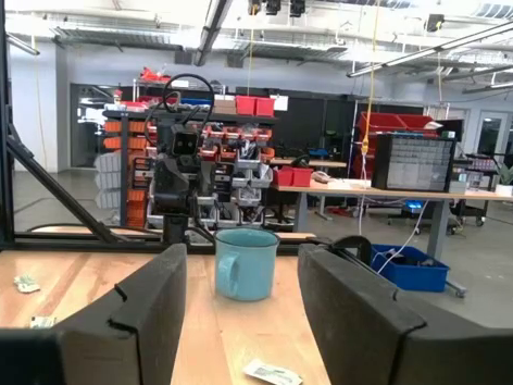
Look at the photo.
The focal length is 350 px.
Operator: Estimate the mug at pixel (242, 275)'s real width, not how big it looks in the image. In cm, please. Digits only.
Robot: 9.5
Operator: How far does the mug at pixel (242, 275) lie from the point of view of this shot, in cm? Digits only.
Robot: 54.7
